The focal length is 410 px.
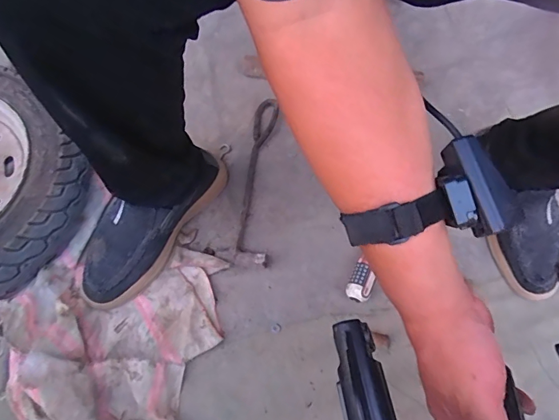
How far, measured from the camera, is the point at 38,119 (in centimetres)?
58.7

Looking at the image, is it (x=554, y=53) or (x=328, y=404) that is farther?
(x=554, y=53)

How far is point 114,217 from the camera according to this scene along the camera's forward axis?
0.554 m

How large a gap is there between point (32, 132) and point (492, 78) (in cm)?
76.5

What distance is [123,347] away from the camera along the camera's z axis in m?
0.541

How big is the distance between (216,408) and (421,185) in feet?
1.344

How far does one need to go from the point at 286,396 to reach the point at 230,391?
0.074 meters

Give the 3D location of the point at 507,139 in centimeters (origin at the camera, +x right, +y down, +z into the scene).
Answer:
(30.7, -9.4, 55.4)

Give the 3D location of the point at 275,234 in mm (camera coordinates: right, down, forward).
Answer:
(-6, 37, 618)

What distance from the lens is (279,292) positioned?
0.591m

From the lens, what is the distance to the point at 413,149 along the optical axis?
0.276 meters

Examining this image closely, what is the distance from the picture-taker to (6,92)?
609 mm

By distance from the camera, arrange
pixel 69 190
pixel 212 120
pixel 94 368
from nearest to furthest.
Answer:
pixel 94 368
pixel 69 190
pixel 212 120

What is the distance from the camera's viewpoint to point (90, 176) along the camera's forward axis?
59.7 centimetres

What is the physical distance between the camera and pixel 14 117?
61.9 centimetres

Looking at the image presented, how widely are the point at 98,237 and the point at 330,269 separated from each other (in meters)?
0.329

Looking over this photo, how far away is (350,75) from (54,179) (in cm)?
45.9

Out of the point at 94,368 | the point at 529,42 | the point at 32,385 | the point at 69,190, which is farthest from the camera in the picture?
the point at 529,42

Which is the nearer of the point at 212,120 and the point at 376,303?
the point at 376,303

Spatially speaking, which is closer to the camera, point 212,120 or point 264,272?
point 264,272

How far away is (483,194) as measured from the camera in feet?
0.902

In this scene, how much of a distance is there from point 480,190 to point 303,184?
386mm

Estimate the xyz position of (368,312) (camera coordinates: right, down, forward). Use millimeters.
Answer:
(125, 144, 580)
